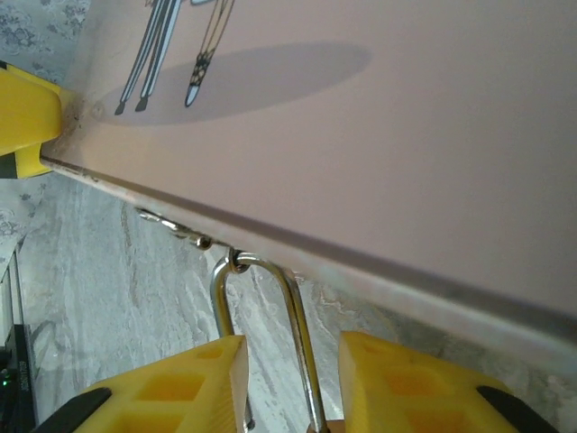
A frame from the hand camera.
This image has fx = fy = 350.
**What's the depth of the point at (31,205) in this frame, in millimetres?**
571 millimetres

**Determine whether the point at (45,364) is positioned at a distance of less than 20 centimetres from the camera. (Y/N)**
N

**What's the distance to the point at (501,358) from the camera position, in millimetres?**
92 millimetres

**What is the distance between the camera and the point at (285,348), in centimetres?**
14.2 centimetres

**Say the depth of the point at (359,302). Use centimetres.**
12.4 centimetres

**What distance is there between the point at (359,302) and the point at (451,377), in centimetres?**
5.9 centimetres

